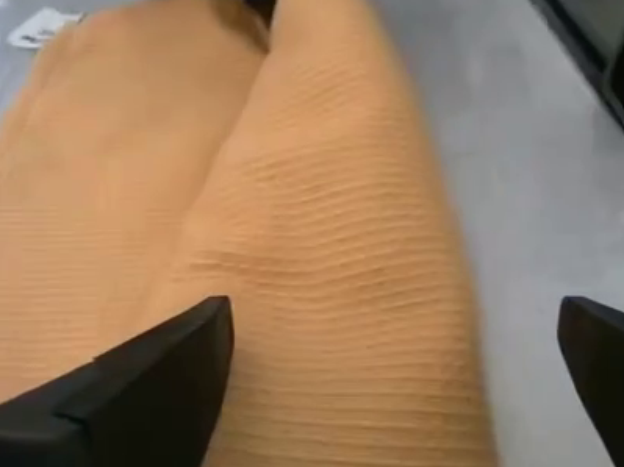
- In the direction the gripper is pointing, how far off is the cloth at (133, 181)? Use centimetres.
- 10.6 centimetres
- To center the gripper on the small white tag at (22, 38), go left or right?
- Left
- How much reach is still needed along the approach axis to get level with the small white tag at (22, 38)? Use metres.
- 0.244 metres
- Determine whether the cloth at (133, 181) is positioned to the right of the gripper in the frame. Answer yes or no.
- No
